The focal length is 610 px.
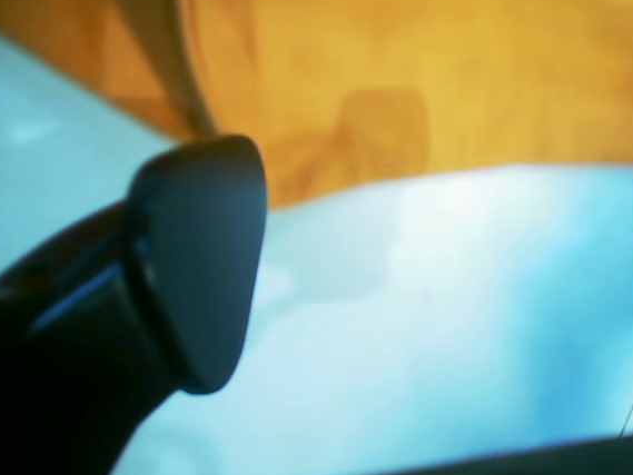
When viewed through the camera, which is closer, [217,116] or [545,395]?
[217,116]

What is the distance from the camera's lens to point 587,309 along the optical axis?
0.26 meters

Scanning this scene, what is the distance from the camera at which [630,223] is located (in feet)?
0.78

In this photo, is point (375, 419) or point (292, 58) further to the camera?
point (375, 419)

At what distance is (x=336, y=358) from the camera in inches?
9.83

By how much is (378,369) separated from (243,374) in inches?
2.12

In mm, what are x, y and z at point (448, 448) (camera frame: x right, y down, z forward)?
(64, 102, 290)

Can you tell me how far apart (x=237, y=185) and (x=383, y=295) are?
0.15m

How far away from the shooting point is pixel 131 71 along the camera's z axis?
0.18 m

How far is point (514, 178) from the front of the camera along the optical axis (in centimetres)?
22.0

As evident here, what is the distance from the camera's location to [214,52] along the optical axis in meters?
0.18

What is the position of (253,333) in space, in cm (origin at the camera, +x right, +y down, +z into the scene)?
(-2.1, 3.5, 23.7)

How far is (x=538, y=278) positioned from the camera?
0.25 m

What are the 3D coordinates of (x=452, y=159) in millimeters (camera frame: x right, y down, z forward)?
(48, -28, 210)

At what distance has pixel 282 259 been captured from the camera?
22.3cm

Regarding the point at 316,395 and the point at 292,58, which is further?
the point at 316,395

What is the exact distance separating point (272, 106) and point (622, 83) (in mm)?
129

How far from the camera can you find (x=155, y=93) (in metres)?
0.18

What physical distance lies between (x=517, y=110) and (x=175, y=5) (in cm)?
11.4

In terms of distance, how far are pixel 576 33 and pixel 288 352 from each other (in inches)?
6.29

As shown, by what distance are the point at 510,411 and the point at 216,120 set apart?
0.20 meters
